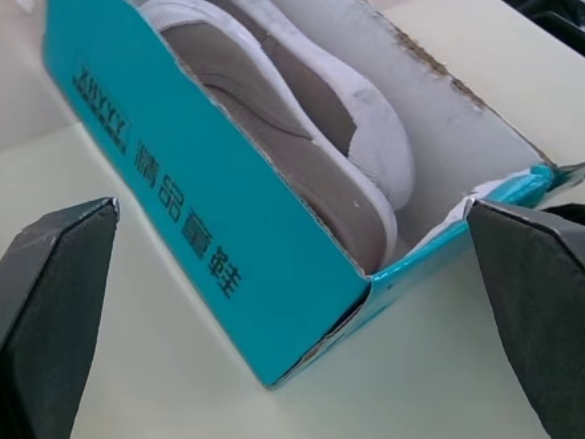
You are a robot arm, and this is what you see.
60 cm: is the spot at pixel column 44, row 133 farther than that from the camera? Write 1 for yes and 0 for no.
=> 0
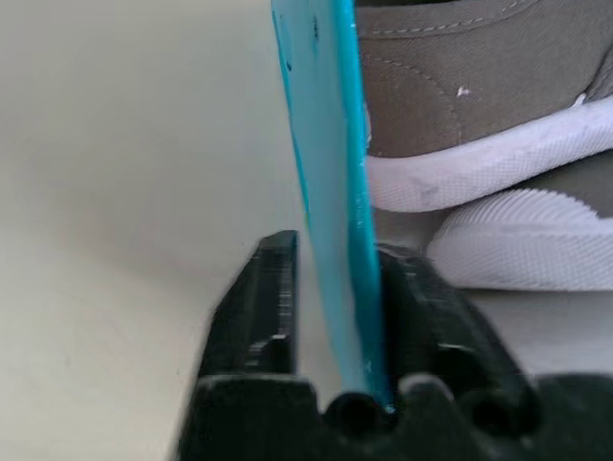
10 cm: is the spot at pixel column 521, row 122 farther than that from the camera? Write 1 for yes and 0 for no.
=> 1
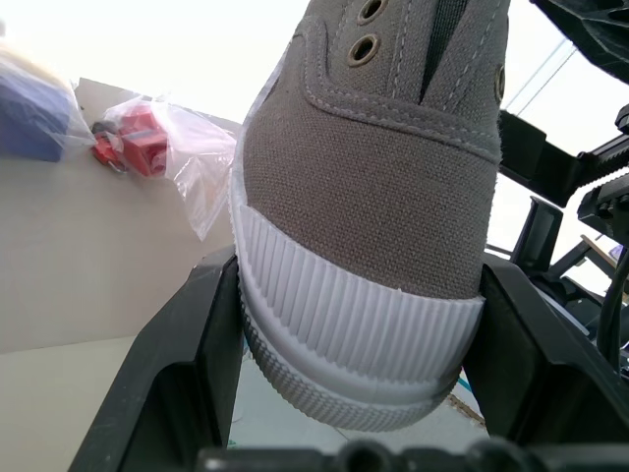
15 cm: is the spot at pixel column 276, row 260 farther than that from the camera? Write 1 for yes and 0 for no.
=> 0
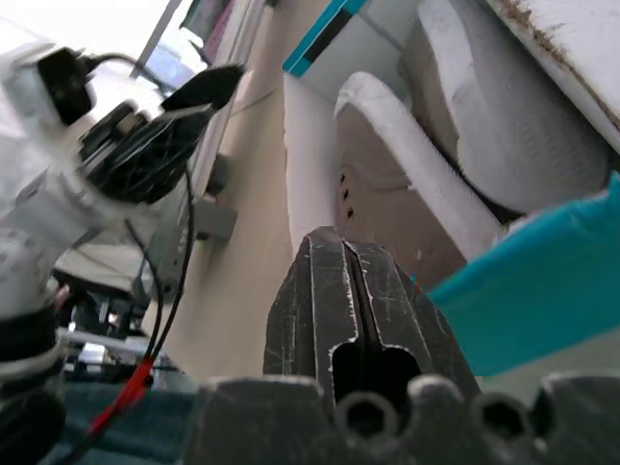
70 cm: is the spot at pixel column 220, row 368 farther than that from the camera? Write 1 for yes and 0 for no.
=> 0
